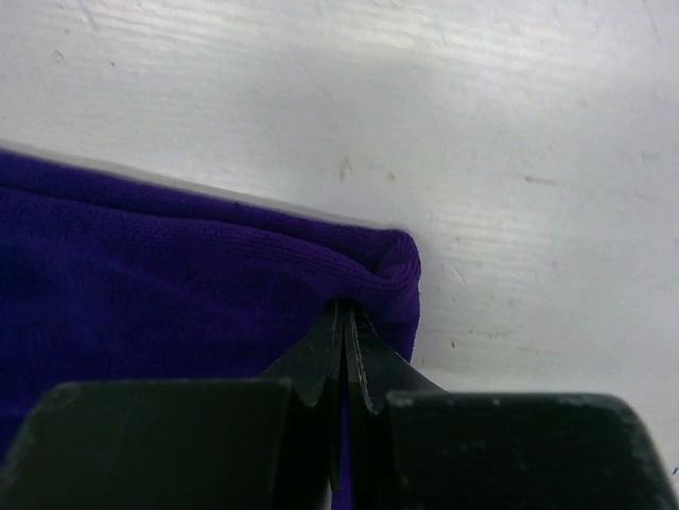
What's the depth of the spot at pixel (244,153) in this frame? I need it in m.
Approximately 0.137 meters

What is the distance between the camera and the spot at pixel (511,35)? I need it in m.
Approximately 0.119 meters

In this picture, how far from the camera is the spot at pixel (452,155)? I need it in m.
Approximately 0.132 meters

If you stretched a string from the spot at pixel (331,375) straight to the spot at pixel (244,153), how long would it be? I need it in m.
Approximately 0.085 meters

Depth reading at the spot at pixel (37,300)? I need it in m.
Approximately 0.172 meters

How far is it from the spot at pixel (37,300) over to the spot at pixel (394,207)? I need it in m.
Approximately 0.152 meters

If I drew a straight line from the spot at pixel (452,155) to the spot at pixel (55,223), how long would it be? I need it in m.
Approximately 0.151 meters

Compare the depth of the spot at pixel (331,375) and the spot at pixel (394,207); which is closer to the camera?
The spot at pixel (331,375)

